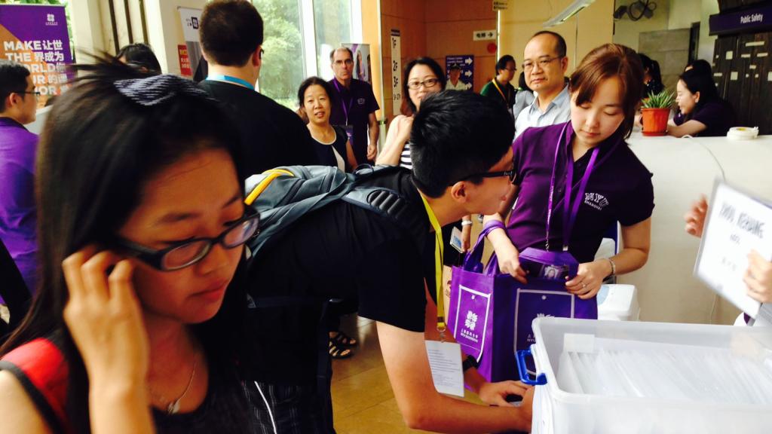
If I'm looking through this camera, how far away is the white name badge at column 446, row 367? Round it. Approximately 142 centimetres.
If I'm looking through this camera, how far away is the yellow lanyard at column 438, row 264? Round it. Approximately 124 centimetres.
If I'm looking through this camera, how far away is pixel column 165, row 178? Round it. Approximately 83 centimetres.
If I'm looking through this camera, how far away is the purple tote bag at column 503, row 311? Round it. Approximately 151 centimetres.
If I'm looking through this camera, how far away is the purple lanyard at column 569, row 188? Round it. Approximately 162 centimetres.
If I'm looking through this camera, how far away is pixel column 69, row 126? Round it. Approximately 79 centimetres.
